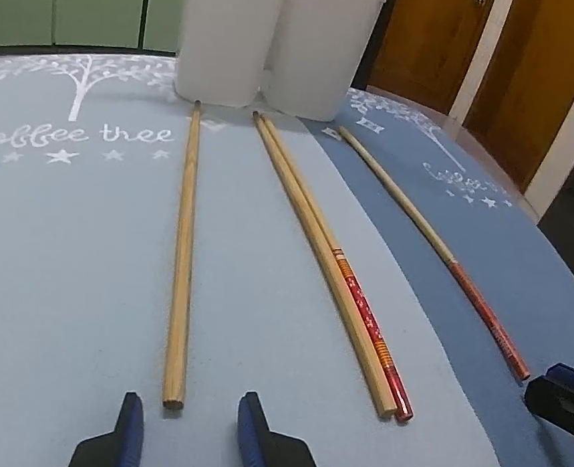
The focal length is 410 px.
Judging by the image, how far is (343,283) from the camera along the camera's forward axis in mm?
185

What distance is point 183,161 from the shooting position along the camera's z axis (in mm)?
232

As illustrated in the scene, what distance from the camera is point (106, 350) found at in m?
0.13

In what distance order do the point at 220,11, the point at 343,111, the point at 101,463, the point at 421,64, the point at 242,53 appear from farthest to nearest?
the point at 421,64 > the point at 343,111 > the point at 242,53 > the point at 220,11 > the point at 101,463

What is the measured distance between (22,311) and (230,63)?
236 millimetres

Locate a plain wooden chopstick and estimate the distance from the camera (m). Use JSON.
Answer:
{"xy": [182, 259], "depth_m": 0.165}

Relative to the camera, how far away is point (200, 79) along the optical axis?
0.30 meters

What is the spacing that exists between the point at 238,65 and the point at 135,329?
22.8cm

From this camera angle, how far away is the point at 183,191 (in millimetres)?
204

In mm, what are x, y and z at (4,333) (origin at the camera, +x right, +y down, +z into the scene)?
(-98, 33, 115)

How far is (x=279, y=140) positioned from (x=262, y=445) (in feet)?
0.72

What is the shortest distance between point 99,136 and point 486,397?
0.845ft

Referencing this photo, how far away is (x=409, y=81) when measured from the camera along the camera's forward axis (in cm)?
271.5

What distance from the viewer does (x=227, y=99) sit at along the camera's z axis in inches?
12.22

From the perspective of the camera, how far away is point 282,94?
0.33 metres

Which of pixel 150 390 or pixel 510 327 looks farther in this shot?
pixel 510 327

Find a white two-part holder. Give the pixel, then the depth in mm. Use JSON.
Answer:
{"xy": [277, 38], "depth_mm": 297}

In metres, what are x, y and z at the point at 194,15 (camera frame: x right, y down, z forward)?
(-0.057, -0.161, 0.263)

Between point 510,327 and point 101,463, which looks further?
point 510,327

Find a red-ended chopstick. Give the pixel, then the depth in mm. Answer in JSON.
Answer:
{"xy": [442, 247], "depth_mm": 244}
